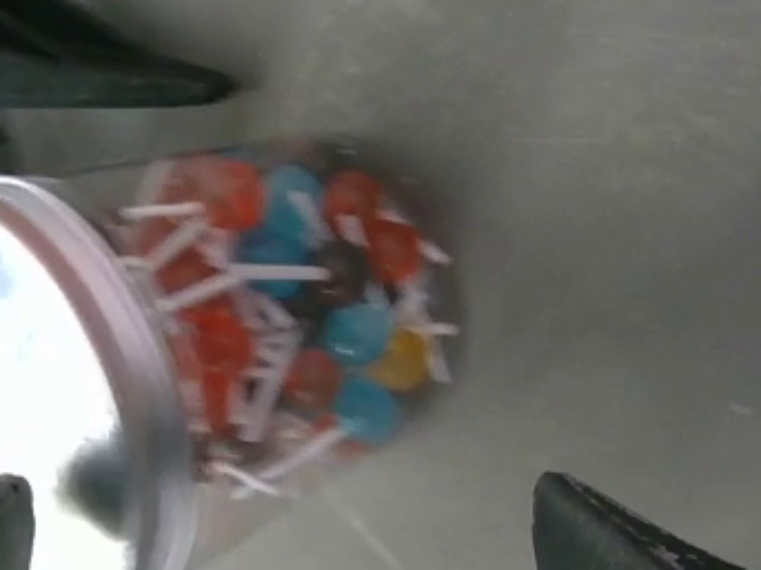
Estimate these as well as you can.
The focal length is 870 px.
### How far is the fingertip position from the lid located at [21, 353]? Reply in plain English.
The lid located at [21, 353] lies roughly 5.2 cm from the fingertips.

